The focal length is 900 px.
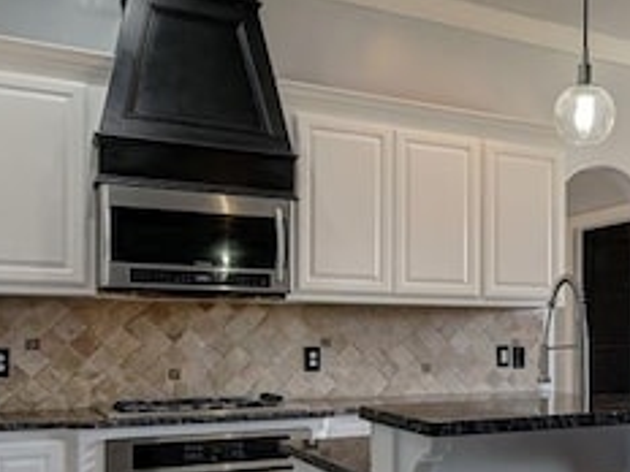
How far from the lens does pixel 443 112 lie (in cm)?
433

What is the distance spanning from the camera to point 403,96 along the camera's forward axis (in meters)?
4.64

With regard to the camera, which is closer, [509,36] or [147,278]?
[147,278]

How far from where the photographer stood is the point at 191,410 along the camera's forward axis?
3.73m

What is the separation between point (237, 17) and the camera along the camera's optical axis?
4.10 meters

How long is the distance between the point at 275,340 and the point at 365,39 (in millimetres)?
1532

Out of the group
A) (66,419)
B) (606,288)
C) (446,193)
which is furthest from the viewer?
(606,288)

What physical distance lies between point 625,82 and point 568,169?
70cm

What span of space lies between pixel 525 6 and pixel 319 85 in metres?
1.21

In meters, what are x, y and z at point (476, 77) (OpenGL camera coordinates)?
(0.86, 0.83, -4.81)

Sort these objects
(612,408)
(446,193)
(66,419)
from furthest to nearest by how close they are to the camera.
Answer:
(446,193)
(66,419)
(612,408)

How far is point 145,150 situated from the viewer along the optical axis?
382 centimetres

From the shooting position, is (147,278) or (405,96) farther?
(405,96)

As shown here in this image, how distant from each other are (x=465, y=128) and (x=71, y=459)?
7.37 feet

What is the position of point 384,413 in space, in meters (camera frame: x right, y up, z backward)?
(0.14, -0.36, -1.85)

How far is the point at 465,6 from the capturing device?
187 inches

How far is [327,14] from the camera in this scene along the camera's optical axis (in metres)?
4.56

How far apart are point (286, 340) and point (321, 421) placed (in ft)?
2.38

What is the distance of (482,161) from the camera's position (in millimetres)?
4372

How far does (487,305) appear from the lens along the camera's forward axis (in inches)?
173

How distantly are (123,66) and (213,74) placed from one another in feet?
1.11

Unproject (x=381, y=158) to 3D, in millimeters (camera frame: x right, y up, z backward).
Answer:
(317, 348, -4226)

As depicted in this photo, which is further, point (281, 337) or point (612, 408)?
point (281, 337)
